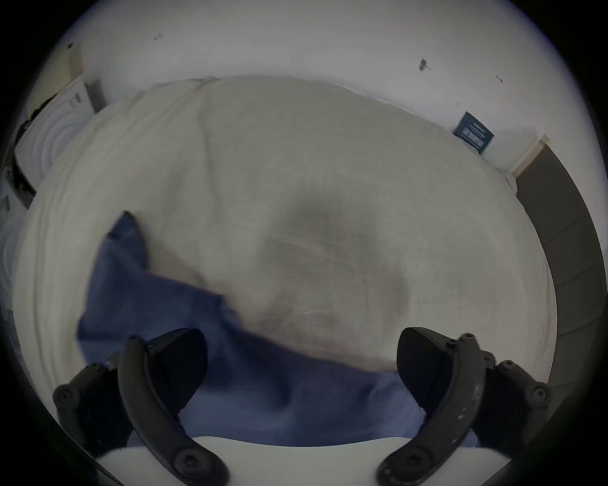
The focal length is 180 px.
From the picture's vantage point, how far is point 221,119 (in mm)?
218

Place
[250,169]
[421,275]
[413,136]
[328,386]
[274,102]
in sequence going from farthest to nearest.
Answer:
[413,136] > [274,102] > [250,169] > [421,275] > [328,386]

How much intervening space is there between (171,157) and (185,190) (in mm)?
77

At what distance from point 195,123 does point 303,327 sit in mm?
319

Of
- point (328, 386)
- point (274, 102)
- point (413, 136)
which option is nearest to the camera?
point (328, 386)

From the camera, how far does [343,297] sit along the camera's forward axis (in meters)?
0.128

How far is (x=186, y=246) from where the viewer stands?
12.8 centimetres

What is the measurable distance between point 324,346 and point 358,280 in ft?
0.187

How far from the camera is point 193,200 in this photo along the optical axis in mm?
148

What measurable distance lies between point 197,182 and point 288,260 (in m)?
0.126

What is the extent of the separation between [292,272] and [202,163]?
160 millimetres

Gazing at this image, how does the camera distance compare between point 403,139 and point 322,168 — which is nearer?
point 322,168

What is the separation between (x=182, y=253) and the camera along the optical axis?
0.125 m

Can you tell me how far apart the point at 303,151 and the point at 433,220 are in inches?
6.95

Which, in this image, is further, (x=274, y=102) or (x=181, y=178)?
(x=274, y=102)

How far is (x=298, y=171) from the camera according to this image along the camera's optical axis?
0.586 feet

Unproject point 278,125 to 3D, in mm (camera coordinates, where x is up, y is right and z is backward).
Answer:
(168, -36, -219)

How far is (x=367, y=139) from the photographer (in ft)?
0.768

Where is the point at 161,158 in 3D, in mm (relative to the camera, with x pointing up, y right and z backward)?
(110, -186, -169)

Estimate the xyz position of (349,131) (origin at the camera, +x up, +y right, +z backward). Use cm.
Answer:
(17.2, 7.0, -23.6)

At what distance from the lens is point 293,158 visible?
0.188 m

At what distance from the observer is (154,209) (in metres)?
0.137
